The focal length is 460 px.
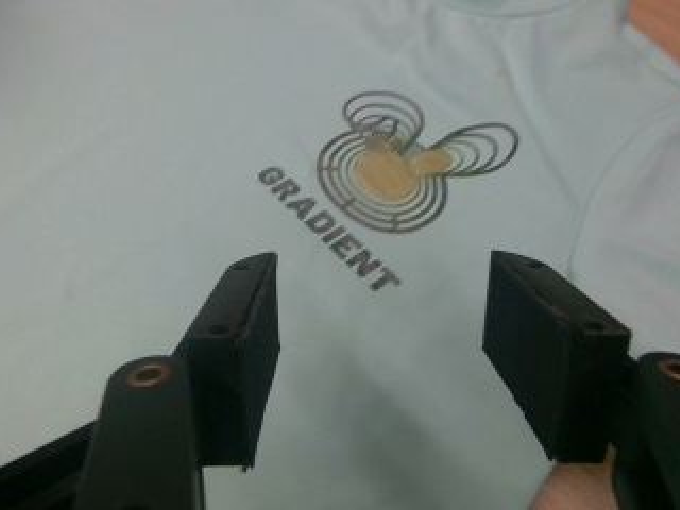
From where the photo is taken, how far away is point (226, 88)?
199mm

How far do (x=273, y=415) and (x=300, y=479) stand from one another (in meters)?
0.02

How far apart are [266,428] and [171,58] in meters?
0.17

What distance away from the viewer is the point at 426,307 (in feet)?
0.50

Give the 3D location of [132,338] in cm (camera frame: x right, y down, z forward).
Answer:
(-6.6, 2.7, 14.6)

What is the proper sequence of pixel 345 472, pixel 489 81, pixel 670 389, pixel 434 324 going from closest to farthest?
pixel 670 389, pixel 345 472, pixel 434 324, pixel 489 81

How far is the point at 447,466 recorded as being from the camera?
0.425 ft

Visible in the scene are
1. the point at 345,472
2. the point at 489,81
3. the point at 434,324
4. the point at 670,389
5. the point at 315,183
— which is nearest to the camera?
the point at 670,389

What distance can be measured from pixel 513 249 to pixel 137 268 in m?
0.13

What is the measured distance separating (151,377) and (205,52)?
184mm

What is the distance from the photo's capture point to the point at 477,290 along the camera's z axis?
0.509 ft

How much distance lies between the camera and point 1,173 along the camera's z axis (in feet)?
0.58

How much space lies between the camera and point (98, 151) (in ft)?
0.59

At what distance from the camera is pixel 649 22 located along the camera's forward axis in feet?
0.74

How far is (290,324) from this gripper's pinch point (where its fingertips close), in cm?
4.6

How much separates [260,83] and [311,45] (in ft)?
0.11

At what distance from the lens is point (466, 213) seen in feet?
0.55

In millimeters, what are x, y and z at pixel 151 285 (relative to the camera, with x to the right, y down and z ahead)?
(-63, 10, 154)

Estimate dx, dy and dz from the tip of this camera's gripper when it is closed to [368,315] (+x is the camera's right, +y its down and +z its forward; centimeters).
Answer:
(0.1, 1.1, 3.8)

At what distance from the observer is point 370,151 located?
0.18m

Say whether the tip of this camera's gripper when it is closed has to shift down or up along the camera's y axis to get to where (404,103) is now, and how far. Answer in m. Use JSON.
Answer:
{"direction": "up", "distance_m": 0.073}

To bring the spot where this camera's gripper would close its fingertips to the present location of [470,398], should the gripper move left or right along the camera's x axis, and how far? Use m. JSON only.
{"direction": "right", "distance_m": 0.031}

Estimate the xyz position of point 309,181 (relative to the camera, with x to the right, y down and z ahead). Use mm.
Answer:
(-12, -28, 175)

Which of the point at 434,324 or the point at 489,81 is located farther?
the point at 489,81

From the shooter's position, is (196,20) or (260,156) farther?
(196,20)

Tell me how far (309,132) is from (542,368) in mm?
137

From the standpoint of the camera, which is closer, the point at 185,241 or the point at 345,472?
the point at 345,472
